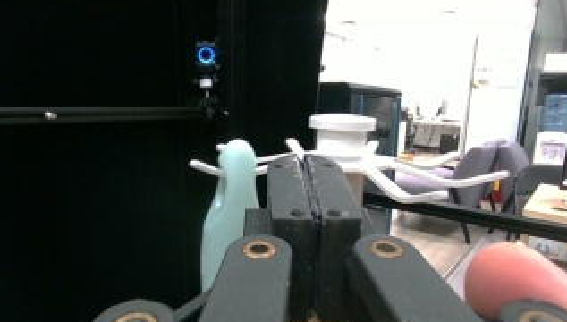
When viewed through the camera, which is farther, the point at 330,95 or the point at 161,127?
the point at 330,95

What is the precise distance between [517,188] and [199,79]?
1.789 metres

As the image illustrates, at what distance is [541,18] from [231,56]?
4.091m

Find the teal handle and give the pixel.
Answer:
[226, 204]

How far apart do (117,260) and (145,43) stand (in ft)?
2.260

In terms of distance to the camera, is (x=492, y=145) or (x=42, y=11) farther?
(x=492, y=145)

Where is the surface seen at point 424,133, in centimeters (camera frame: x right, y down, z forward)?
(176.8, -34.4, 490.7)

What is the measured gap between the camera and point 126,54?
1153 millimetres

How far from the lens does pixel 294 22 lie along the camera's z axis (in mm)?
1330

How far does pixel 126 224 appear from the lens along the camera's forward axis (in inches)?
48.52

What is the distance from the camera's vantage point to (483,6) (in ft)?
13.975

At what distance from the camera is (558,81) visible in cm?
369.0

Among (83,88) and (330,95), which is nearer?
(83,88)

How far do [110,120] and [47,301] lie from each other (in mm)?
550

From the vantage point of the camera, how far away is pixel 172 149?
132.3 cm

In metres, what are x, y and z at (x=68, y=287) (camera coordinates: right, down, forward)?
(-0.638, 0.375, 1.120)

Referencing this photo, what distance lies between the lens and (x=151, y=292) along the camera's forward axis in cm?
134.0

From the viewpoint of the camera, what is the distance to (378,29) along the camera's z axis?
16.080 ft
